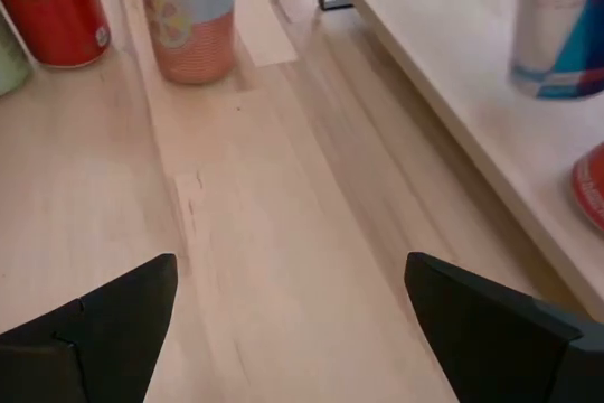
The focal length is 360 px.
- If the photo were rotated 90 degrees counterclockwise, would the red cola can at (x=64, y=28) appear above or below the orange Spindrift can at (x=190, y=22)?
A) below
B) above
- A) below
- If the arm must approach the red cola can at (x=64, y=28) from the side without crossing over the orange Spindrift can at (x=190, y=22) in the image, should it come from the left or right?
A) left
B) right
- A) left
